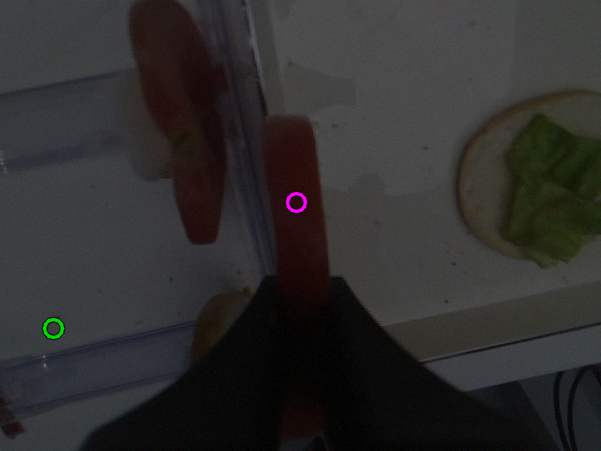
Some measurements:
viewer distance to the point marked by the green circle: 25.1 centimetres.
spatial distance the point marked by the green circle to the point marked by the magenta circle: 21.3 centimetres.
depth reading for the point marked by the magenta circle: 9.9 centimetres.
